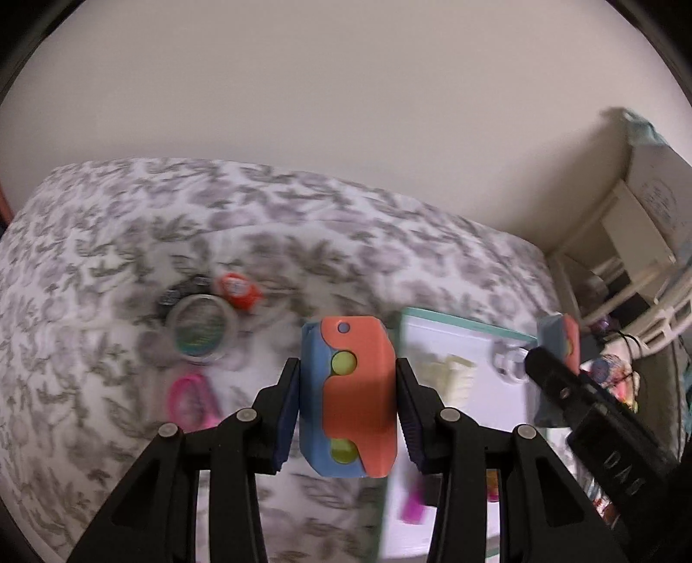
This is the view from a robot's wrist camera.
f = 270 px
Compare the depth of the point at (462,143) and the point at (248,367). Which is farther? Return JSON.
=> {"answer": "point at (462,143)"}
Estimate the camera's range to the point at (398,519). Answer in inches. Roughly is fine. Return JSON.
=> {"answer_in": 8}
I'm wondering how far the point at (523,353) is from the point at (543,418). Answer in inches. Roughly is fine. Return JSON.
=> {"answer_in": 9}
what is distance of the point at (543,418) to the camera
Answer in inches. Roughly is fine. Return JSON.
=> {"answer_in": 4}
Tell me how far it is between the point at (248,367) and the point at (398,519). Answer in inches. Roughly is fine. Return JSON.
=> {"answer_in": 9}
Give the depth of the point at (286,189) relative to the camera. Answer in inches. Roughly is fine. Return JSON.
=> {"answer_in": 15}
